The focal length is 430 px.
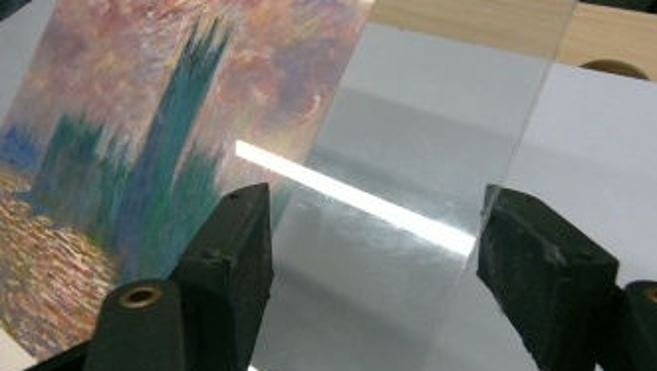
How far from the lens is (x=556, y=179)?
9.11 inches

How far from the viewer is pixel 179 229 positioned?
5.74 inches

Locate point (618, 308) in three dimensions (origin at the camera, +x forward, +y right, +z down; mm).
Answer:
(66, 46, 20)

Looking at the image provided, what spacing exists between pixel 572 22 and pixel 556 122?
132 mm

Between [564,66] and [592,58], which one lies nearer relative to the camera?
[564,66]

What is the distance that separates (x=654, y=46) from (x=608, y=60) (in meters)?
0.034

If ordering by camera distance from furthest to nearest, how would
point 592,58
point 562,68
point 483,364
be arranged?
point 592,58 > point 562,68 > point 483,364

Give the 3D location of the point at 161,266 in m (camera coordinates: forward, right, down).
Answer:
(0.147, -0.056, 0.027)

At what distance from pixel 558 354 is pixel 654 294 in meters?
0.018

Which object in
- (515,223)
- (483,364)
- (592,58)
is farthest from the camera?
(592,58)

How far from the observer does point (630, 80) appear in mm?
258

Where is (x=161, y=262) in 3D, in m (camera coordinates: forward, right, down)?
(0.147, -0.056, 0.026)

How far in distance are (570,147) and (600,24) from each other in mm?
149

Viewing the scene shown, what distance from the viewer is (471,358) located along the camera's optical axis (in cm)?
19.1

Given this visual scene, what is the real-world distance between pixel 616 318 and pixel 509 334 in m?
0.139

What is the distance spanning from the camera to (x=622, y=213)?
0.214 m

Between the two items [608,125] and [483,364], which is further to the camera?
[608,125]

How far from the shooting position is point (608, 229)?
210 millimetres

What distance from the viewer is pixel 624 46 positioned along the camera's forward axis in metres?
0.307

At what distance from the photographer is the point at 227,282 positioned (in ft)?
0.230

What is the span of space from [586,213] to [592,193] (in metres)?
0.013

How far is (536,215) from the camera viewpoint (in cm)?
8.4

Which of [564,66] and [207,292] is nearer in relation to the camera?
[207,292]
